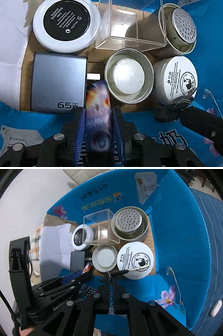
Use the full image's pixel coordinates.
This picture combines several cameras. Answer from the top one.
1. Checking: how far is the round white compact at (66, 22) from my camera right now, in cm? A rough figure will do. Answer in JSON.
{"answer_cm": 13}
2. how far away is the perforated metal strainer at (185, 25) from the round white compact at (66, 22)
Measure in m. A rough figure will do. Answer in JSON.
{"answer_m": 0.13}
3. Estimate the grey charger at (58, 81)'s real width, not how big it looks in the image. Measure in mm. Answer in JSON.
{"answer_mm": 50}
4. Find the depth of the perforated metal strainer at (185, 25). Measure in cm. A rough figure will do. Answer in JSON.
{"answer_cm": 13}
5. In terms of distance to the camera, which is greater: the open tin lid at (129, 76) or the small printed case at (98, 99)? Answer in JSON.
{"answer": "open tin lid"}
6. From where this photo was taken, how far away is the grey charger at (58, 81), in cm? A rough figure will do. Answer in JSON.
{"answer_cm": 12}
